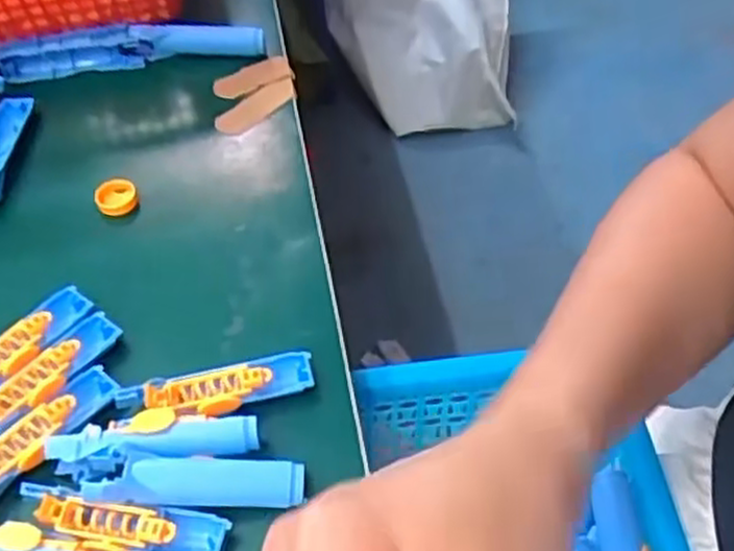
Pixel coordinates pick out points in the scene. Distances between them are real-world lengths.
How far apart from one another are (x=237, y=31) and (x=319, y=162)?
3.046ft

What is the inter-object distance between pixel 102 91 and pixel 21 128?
6.5 cm

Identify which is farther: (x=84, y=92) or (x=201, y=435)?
(x=84, y=92)

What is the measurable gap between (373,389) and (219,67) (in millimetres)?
225

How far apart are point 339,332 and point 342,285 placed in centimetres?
91.4

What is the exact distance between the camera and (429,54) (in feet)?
5.032

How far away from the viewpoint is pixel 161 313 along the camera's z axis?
365 mm

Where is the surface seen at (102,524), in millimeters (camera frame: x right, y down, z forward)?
(-93, 88, 287)

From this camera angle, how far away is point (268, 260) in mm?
367

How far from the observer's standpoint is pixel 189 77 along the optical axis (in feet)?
1.583

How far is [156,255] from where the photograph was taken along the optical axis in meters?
0.385

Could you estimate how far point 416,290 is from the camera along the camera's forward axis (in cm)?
128.5

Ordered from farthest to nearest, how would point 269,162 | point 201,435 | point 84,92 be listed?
point 84,92, point 269,162, point 201,435

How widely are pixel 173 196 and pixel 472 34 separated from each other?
1.279 m

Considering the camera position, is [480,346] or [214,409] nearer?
[214,409]

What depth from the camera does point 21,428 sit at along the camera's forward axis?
0.307m

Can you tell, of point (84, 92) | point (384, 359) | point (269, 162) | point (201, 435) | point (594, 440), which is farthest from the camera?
point (384, 359)

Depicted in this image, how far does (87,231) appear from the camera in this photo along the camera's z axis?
39.9 cm

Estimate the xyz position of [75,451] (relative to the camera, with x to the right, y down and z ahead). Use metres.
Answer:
(-0.107, 0.065, 0.300)

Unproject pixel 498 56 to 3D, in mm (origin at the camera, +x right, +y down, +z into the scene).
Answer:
(271, -449, 1634)

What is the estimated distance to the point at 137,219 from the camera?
0.402m

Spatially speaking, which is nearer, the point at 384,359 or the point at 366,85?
the point at 384,359

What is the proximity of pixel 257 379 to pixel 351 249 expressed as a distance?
0.988 metres
